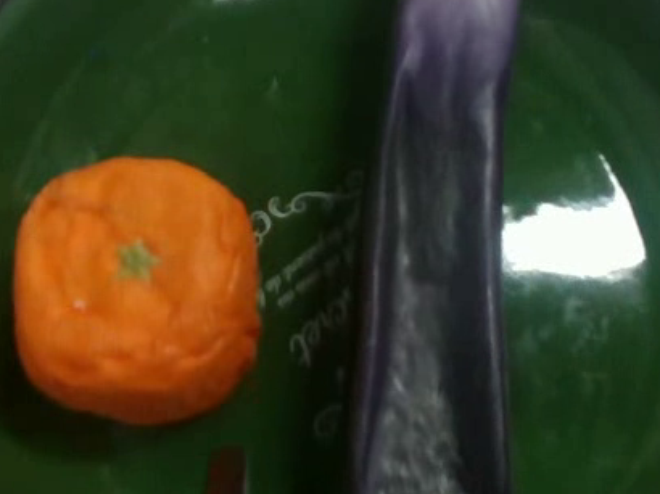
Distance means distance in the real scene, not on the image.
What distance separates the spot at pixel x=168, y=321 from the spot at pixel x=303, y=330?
5.6 centimetres.
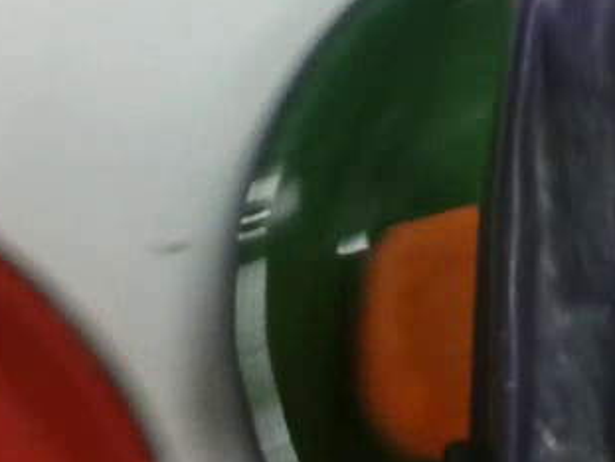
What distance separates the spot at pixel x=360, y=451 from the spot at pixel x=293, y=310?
3.8 centimetres.
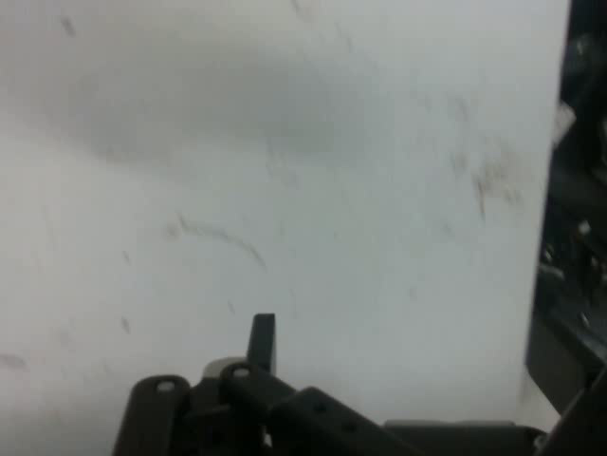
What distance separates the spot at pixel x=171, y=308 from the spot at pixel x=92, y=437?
8.3 centimetres.
